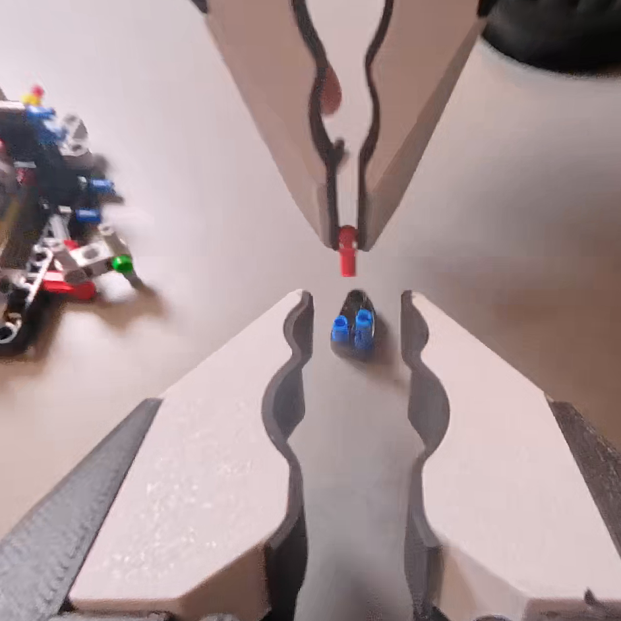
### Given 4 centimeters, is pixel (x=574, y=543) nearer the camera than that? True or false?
false

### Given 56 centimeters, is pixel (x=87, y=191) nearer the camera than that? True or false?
true

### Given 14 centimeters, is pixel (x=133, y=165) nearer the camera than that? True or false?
false

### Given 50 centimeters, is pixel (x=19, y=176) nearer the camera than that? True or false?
true

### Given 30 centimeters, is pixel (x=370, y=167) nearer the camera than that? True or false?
true

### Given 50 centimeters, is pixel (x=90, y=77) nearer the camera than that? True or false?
true

